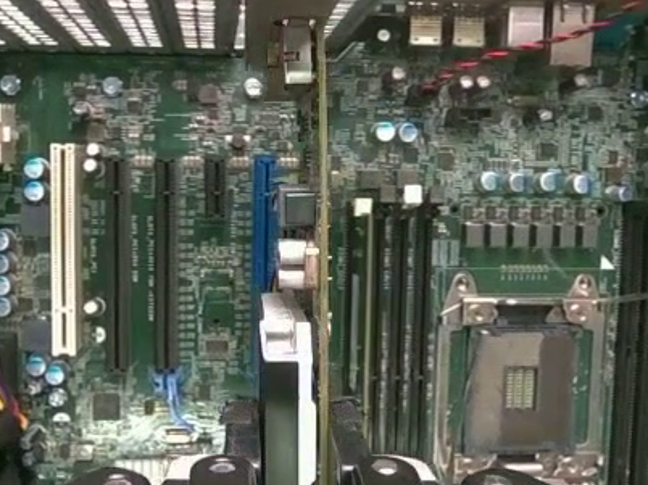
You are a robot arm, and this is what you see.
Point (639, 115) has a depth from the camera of 297 millimeters.
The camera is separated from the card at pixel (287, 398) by 139 millimeters.
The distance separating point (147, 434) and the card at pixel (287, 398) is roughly 156 millimeters.
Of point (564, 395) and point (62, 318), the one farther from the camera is point (564, 395).
